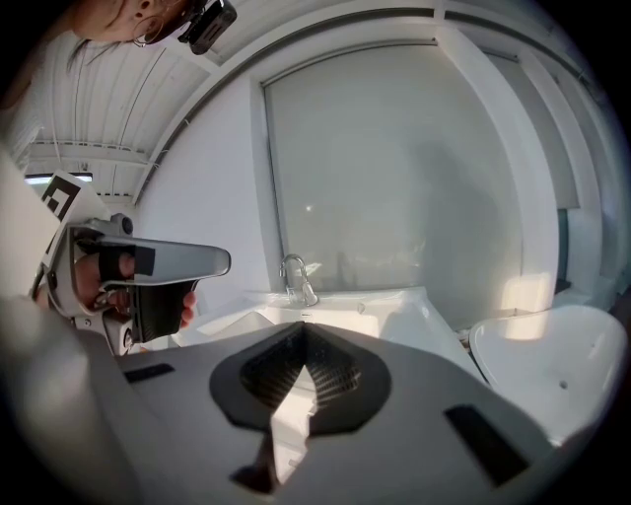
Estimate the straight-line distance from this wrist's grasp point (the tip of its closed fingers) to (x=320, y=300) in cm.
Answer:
57.1

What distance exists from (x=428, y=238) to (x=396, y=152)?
1.509 feet

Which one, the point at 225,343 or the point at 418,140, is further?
the point at 418,140

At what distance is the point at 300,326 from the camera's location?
97 mm

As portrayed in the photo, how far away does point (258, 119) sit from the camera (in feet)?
2.66

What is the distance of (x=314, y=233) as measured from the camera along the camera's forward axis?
82.5cm

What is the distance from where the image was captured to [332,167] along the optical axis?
74.5 centimetres

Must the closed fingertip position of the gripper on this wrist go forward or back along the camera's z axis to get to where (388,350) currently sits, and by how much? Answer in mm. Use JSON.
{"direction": "back", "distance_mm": 42}

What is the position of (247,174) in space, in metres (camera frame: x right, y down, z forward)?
(-0.378, -0.453, 0.776)

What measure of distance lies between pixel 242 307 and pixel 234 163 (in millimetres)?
879

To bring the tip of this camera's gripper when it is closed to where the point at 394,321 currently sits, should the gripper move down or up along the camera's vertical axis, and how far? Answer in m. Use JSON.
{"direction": "down", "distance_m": 0.180}

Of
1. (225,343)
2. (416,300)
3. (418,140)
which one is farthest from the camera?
(418,140)

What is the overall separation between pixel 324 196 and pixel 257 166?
0.45 meters

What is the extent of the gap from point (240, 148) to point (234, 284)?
888mm

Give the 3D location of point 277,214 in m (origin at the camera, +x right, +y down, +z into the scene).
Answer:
(-0.217, -0.229, 0.898)

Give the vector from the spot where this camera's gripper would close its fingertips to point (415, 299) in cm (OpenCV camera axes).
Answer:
(40.7, 13.4, 38.8)

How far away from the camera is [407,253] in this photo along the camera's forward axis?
65.6 centimetres

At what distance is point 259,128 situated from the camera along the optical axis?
819 millimetres

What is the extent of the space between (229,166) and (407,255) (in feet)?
3.88

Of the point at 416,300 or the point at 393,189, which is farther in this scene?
the point at 393,189

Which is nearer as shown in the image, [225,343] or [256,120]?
[225,343]

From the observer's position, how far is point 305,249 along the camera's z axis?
854mm

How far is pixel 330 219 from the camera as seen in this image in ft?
2.56

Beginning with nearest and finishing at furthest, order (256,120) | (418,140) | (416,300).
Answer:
(416,300) → (418,140) → (256,120)

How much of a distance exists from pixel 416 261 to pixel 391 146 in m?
0.60

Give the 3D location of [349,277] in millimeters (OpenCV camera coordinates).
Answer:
(199, 142, 776)

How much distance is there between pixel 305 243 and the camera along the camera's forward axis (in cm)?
85.0
